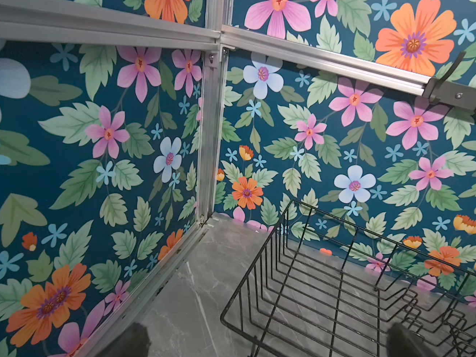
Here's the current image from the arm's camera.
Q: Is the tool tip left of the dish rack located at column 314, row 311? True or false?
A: true
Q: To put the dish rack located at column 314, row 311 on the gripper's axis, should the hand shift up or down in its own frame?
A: It's down in the gripper's frame.
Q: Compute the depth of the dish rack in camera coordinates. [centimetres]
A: I'd estimate 47.5cm.
